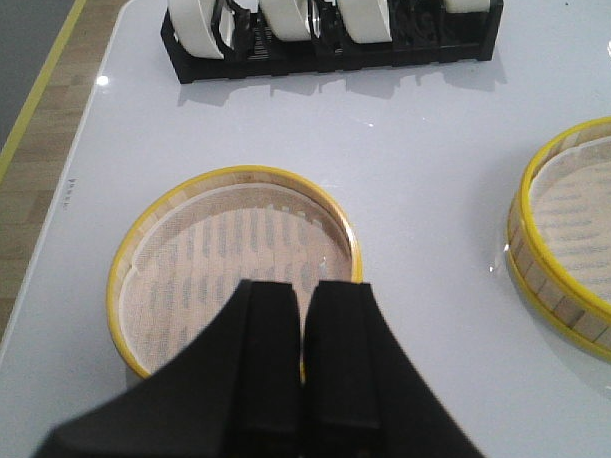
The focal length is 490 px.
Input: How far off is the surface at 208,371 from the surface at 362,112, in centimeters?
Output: 53.7
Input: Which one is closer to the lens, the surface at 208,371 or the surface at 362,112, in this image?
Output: surface at 208,371
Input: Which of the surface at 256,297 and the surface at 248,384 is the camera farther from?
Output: surface at 256,297
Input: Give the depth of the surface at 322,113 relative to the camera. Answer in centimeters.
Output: 59.1
